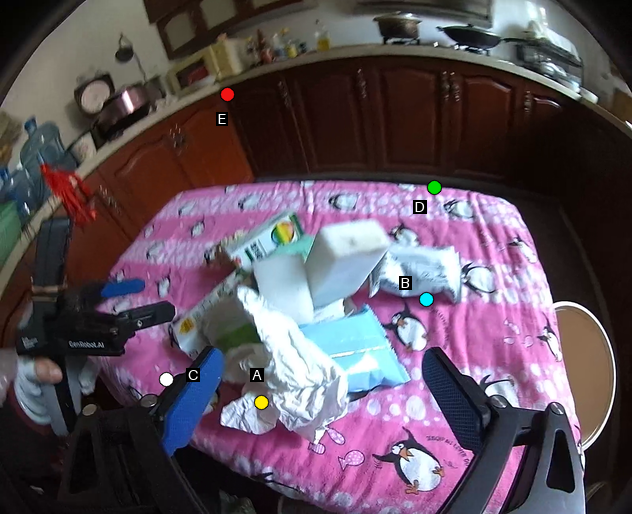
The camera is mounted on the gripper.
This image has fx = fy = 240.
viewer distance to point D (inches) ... 14.4
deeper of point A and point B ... point B
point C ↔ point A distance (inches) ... 7.0
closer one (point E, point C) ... point C
